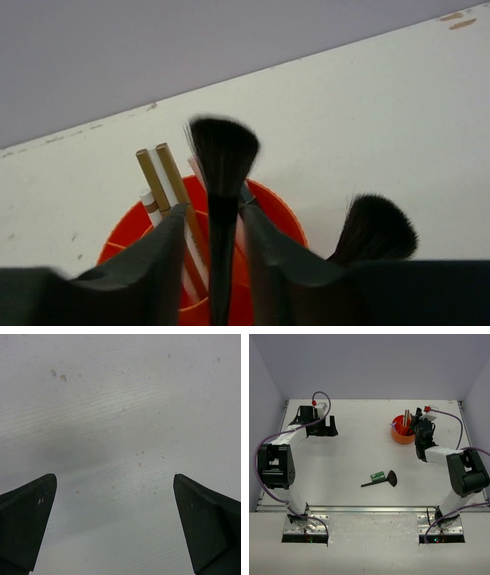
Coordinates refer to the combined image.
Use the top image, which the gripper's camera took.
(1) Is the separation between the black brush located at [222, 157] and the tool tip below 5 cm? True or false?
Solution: True.
